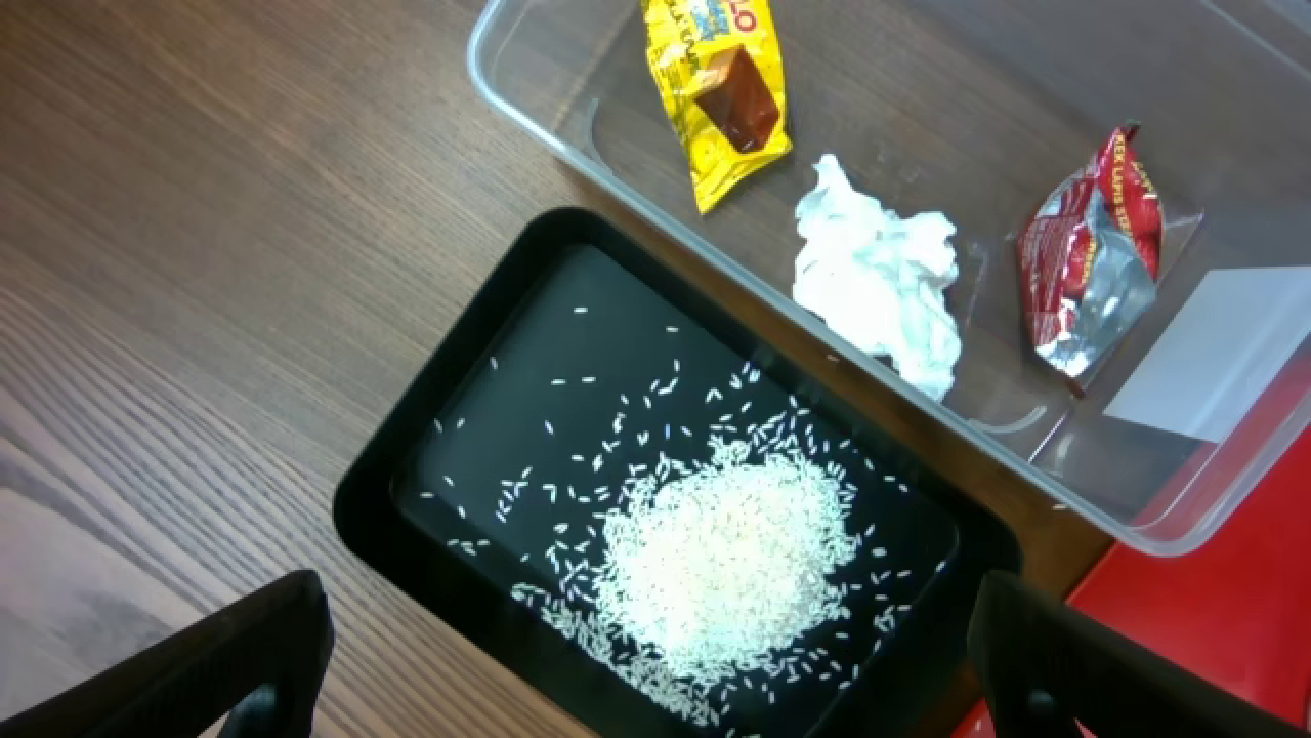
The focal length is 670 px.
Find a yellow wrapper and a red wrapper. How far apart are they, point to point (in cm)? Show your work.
Yellow wrapper: at (711, 42), depth ~ 27.2 cm
Red wrapper: at (1090, 238), depth ~ 27.7 cm
Offset across the image ~ 17.9 cm
Depth offset = 27.7 - 27.2 = 0.5 cm
Total distance = sqrt(offset across the image**2 + depth offset**2) = sqrt(17.9**2 + 0.5**2) = 17.9 cm
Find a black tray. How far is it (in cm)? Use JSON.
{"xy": [584, 314], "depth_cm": 33.0}
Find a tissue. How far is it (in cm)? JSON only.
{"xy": [875, 259], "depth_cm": 29.6}
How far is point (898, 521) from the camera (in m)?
0.33
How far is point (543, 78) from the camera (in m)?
0.33
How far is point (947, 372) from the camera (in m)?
0.29
